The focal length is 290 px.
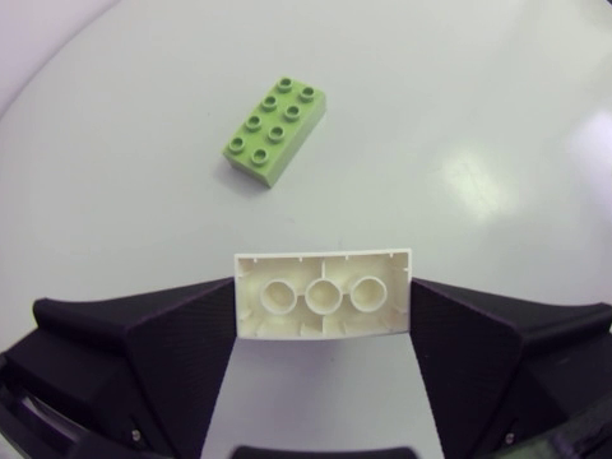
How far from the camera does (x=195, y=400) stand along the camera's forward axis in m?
0.072

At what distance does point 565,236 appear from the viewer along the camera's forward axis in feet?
0.461

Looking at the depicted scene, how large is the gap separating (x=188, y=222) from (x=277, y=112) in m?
0.084

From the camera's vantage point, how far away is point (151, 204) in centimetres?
17.2

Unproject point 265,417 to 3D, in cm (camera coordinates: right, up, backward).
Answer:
(-2.4, -10.7, -13.9)

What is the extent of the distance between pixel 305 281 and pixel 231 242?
75mm

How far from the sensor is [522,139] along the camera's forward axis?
15.8 centimetres

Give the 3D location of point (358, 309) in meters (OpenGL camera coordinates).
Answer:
(0.018, -0.028, -0.097)

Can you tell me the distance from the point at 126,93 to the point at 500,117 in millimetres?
303

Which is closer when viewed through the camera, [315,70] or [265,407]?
[265,407]

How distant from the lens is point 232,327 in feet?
0.335

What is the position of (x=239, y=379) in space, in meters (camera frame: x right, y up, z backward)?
(-0.038, -0.085, -0.145)

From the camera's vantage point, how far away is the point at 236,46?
0.195 m

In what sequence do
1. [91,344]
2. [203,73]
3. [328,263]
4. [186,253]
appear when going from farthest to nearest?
[203,73], [186,253], [328,263], [91,344]

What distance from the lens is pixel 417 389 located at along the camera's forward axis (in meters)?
0.134

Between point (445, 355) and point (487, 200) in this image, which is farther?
point (487, 200)

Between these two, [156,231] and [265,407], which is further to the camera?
[156,231]

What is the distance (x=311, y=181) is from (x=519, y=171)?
0.141 m

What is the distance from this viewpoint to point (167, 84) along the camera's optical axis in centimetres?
19.4

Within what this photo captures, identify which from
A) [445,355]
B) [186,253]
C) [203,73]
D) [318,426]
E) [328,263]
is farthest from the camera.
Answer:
[203,73]

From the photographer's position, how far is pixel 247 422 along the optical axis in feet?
0.455

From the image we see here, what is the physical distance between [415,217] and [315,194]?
0.190ft

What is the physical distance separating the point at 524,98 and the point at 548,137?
0.037 metres
